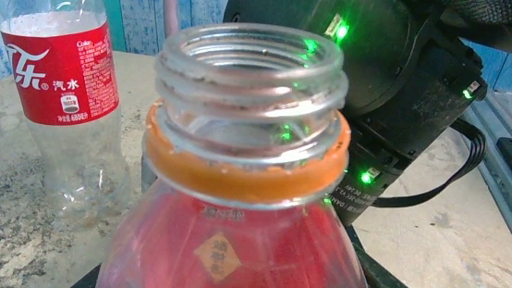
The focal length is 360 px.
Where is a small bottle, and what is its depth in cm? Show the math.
Location: (51, 10)
Edges: (15, 79), (111, 55)
Size in pixels = sqrt((111 - 15)^2 + (79 - 55)^2) = 99 px
Real size ≈ 6.5 cm
Distance from the camera = focal length * real size / size in pixels = 360 * 6.5 / 99 = 23.6 cm
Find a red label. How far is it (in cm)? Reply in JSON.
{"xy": [65, 75], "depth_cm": 23.7}
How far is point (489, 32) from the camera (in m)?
0.148
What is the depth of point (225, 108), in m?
0.074
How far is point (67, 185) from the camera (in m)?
0.303
